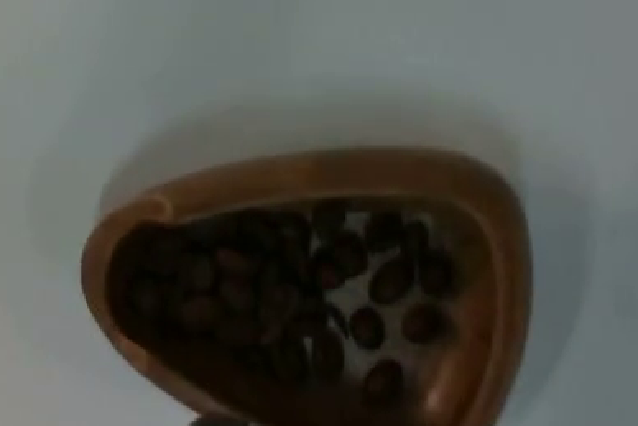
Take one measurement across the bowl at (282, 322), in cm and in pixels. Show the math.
True size: about 8.9 cm
Endpoints: (97, 322), (527, 322)
Size in pixels = 527 - 97 = 430 px
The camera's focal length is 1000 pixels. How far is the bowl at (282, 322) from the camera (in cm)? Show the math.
Distance = focal length * true size / size in pixels = 1000 * 8.9 / 430 = 20.7 cm
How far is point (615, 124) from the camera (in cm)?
21.3
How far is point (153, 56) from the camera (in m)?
0.216
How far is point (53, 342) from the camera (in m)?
0.228
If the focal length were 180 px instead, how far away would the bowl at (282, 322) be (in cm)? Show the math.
Distance = focal length * true size / size in pixels = 180 * 8.9 / 430 = 3.7 cm
